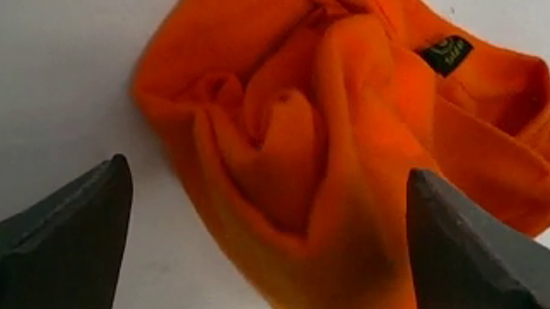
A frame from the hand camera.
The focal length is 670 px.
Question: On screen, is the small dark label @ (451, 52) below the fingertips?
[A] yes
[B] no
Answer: [B]

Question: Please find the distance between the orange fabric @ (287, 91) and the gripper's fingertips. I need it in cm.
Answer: 2.3 centimeters

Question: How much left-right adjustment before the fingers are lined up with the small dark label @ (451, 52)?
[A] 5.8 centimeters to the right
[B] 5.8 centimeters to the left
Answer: [A]

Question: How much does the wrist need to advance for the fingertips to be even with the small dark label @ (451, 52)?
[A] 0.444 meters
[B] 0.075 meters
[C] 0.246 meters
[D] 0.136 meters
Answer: [B]

